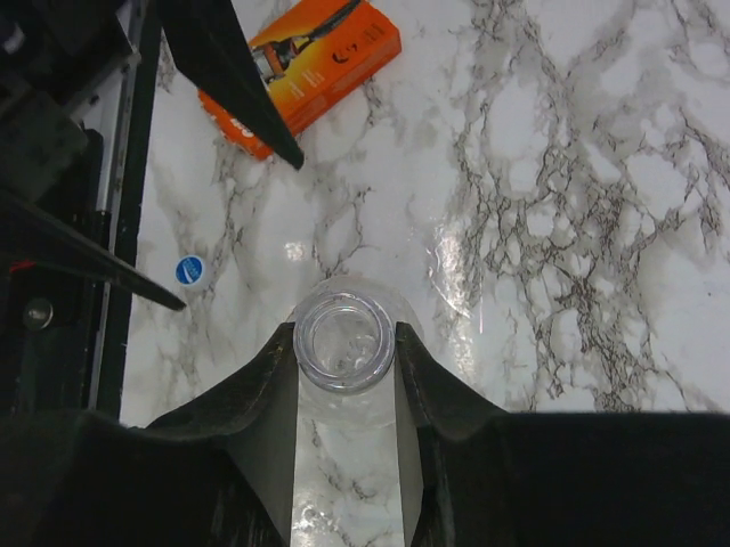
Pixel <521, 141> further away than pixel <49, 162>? yes
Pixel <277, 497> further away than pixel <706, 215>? no
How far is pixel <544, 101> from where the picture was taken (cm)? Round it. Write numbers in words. thirty-nine centimetres
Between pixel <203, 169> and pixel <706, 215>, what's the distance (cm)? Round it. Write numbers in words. forty-three centimetres
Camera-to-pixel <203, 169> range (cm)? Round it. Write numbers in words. forty-three centimetres
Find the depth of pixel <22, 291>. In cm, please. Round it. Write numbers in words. forty-one centimetres
